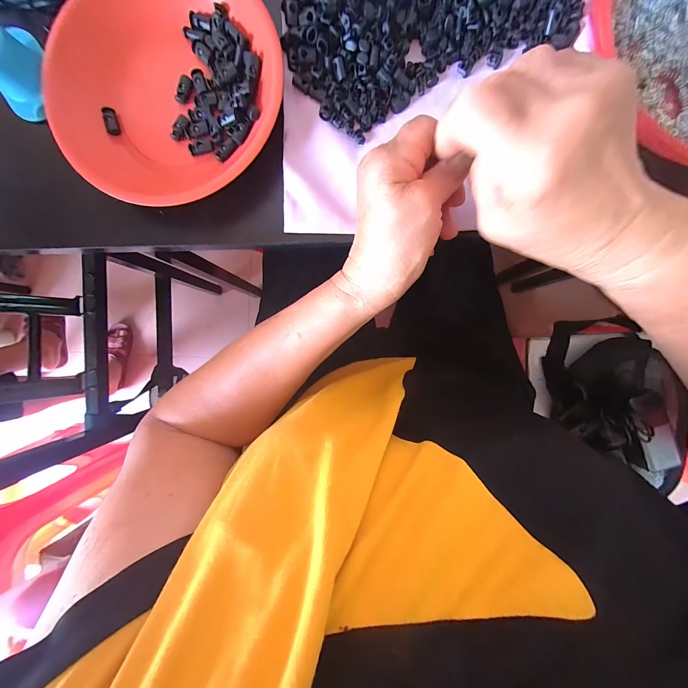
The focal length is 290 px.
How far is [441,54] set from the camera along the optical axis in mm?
236

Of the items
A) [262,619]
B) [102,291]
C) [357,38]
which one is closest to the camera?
[262,619]

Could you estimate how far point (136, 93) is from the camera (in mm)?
262

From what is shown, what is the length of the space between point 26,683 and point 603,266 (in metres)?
0.334

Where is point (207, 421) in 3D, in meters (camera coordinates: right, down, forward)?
(-0.113, 0.064, 0.239)

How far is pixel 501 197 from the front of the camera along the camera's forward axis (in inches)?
5.94

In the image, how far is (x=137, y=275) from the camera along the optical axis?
112.8 cm

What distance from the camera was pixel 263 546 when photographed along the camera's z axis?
13.8cm

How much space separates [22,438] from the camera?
3.031 ft

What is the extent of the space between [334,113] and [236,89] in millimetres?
83

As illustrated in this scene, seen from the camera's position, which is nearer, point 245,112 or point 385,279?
point 385,279

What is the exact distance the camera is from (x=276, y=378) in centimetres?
23.5

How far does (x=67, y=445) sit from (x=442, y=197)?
69.2 cm

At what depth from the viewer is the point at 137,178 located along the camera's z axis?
0.252 metres

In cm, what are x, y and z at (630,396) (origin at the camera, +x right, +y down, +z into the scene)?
(46.0, 8.4, 46.6)

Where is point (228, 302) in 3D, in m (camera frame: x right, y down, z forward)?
(-0.439, -0.157, 1.102)

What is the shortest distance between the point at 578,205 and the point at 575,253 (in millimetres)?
31

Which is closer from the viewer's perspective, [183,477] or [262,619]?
[262,619]

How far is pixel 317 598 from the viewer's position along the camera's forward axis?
115 mm

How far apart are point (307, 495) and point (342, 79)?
0.309 m

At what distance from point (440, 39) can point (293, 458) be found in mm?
337

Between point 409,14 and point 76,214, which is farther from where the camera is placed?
point 76,214

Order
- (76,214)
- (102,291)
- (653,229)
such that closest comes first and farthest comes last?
(653,229)
(76,214)
(102,291)
